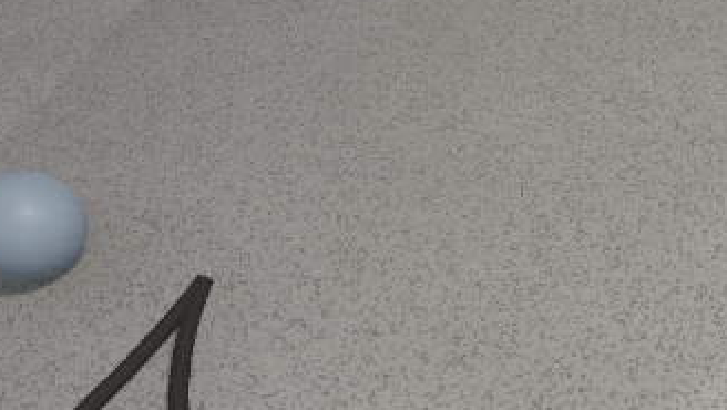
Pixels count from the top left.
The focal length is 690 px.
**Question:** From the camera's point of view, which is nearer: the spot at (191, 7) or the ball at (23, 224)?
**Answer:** The ball at (23, 224).

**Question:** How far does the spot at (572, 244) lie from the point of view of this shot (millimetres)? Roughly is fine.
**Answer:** 254 mm.

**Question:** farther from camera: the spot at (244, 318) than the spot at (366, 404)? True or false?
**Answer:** True.

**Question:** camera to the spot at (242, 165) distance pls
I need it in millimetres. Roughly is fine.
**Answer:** 326 mm.

